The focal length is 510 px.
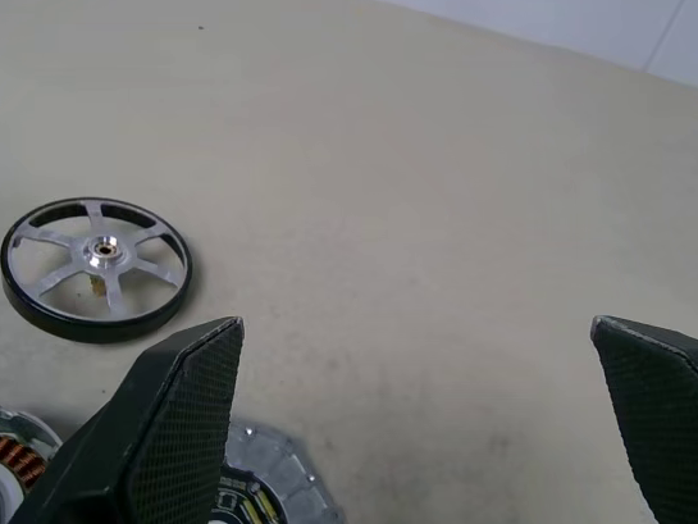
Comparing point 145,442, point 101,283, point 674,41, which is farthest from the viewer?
point 674,41

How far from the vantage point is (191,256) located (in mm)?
274

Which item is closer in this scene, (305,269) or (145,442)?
(145,442)

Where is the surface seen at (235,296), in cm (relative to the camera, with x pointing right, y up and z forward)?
(-5.9, -1.8, 26.2)

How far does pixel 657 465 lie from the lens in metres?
0.077

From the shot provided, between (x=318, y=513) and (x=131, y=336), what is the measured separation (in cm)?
11.8

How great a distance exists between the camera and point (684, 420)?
71 mm

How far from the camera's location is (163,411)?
6.5cm

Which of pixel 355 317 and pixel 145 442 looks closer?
pixel 145 442

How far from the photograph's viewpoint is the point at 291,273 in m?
0.283

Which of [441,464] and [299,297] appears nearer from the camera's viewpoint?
[441,464]

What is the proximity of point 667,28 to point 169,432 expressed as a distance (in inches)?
29.63

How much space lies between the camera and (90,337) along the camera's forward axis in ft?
0.753

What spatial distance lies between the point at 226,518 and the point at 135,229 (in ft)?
0.515

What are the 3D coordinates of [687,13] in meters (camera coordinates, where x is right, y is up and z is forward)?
(0.404, 0.297, 0.599)

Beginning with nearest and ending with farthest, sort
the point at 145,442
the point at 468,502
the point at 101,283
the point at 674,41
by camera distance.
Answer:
the point at 145,442 < the point at 468,502 < the point at 101,283 < the point at 674,41

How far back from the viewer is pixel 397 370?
0.815 feet

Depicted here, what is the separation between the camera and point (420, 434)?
22.6 centimetres

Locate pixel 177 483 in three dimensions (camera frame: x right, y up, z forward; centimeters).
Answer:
(-2.3, -3.0, 6.8)

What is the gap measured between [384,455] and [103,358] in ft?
0.444

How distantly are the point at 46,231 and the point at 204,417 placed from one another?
0.209 metres

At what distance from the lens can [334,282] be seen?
0.285m

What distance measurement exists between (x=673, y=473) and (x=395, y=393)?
17.1 centimetres
